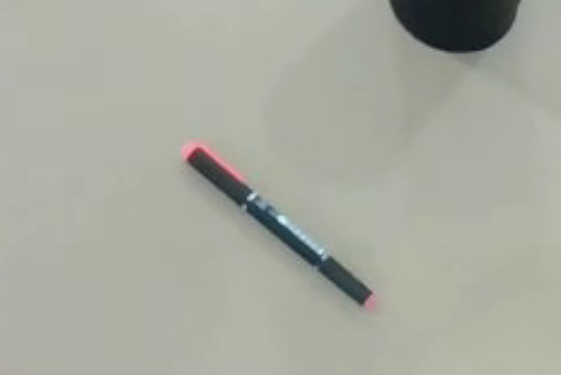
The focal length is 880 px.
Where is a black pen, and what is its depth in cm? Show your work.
Position in the image: (197, 153)
Edge pixels: (186, 146), (372, 300)
Size in pixels = √((372 − 186)² + (300 − 146)²) = 241 px
Real size ≈ 13.5 cm
Depth = focal length × real size ÷ size in pixels = 880 × 13.5 ÷ 241 = 49.3 cm
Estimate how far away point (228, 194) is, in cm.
48.8
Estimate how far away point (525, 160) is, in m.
0.50
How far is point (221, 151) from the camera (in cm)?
50.2
